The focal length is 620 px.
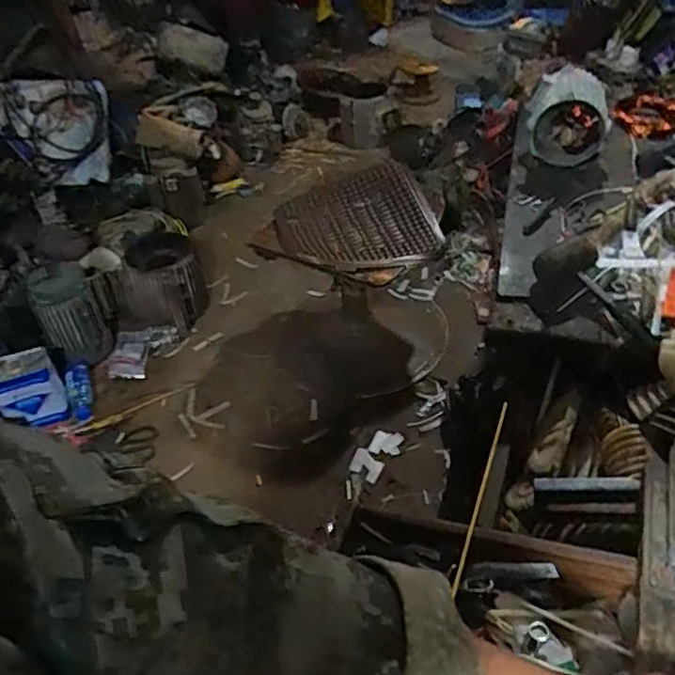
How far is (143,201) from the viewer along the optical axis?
273.9cm

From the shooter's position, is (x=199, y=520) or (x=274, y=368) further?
(x=274, y=368)

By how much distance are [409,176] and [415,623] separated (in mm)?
1737

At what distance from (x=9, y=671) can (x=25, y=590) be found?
0.92 inches

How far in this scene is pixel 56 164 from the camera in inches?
100.34

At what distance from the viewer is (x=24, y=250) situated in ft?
7.123

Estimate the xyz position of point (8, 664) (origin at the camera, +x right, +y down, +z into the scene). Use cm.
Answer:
(-10.1, 10.1, 19.1)

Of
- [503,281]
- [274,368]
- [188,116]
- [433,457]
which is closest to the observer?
[503,281]

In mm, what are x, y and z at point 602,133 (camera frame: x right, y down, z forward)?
(590, -454, 1382)

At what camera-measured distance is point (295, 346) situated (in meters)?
2.105

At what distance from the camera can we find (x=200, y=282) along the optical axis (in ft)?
6.939

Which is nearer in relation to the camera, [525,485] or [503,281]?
[525,485]

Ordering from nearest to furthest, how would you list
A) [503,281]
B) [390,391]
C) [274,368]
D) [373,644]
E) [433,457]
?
1. [373,644]
2. [503,281]
3. [433,457]
4. [390,391]
5. [274,368]

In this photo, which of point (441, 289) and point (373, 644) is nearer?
point (373, 644)

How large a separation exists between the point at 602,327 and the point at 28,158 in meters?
2.270

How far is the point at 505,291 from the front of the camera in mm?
1132

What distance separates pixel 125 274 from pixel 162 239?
0.585 feet

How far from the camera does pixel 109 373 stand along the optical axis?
204.3 cm

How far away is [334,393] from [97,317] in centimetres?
83.5

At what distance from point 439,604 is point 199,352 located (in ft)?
6.052

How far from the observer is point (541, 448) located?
102.7 cm

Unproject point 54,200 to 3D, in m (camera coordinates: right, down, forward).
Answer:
(-1.160, -0.560, 2.536)

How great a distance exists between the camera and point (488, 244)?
246.4cm
